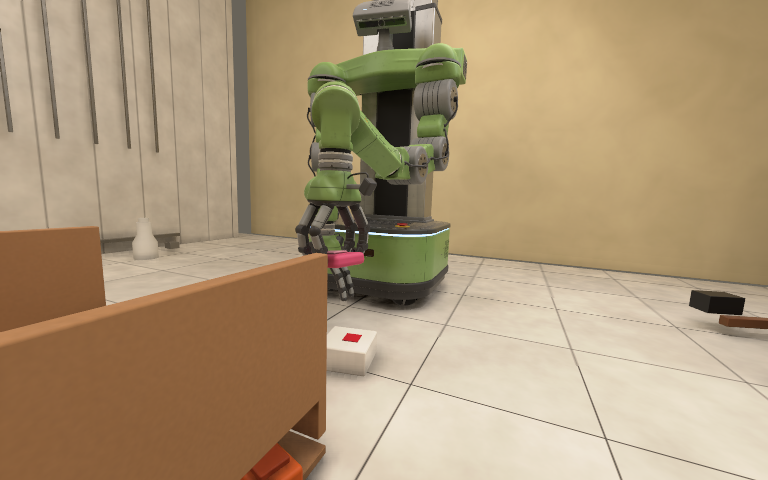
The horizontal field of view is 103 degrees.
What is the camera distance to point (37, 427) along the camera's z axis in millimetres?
146

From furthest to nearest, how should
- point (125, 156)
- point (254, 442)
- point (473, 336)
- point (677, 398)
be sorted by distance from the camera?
1. point (125, 156)
2. point (473, 336)
3. point (677, 398)
4. point (254, 442)

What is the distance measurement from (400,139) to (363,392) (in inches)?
35.25

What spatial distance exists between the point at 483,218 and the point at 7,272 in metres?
1.836

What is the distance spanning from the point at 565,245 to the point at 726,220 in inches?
26.18

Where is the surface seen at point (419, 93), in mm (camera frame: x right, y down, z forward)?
(105, -434, 913)

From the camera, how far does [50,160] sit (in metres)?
1.391

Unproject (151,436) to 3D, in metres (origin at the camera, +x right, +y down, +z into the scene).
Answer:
(-0.147, 0.125, 0.195)

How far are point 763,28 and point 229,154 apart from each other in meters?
2.926

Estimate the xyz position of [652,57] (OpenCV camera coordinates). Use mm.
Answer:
(1292, -878, 1481)

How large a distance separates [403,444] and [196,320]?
0.348m

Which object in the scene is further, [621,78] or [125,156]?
[125,156]

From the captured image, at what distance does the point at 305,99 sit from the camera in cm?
226.3

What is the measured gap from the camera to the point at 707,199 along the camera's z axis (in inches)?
57.48

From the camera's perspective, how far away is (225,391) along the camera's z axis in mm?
245

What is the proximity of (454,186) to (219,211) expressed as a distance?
5.412ft

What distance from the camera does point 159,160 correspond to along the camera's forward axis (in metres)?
1.811

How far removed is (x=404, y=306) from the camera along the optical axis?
0.974 m

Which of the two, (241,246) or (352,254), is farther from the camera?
(241,246)

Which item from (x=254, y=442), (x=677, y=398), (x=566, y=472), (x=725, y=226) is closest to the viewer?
(x=254, y=442)

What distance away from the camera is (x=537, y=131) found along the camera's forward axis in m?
1.704

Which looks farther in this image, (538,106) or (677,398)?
(538,106)

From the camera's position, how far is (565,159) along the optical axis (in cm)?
166.7
